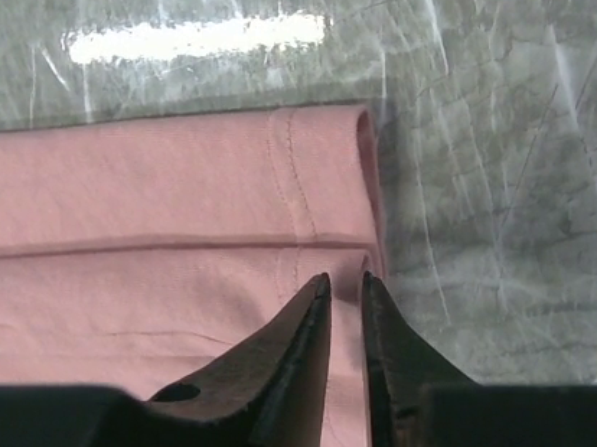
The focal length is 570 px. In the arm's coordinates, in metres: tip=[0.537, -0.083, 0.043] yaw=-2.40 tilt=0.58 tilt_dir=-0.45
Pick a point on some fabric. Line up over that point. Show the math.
Fabric: at (104, 253)
Going straight down, the gripper lands at: (358, 266)
Gap right in the image ~ -0.088 m
Gap up in the image ~ -0.005 m, after correcting for the viewing angle (in raw pixels, the point is above the landing spot)
Image right, in the arm's axes = (cos(yaw), sin(yaw)) = (cos(-2.40), sin(-2.40)) = (-0.737, -0.675)
Image up, in the arm's axes = (-sin(yaw), cos(yaw)) = (0.675, -0.737)
Move = gap right * image right + gap up * image up = -0.088 * (-0.737, -0.675) + (-0.005) * (0.675, -0.737) = (0.061, 0.063) m
Target = tip + move = (0.537, -0.083) + (0.061, 0.063) = (0.598, -0.020) m
Length of the move = sqrt(0.061**2 + 0.063**2) = 0.088 m
Lined up already (within 0.02 m)? 0.088 >= 0.02, so no
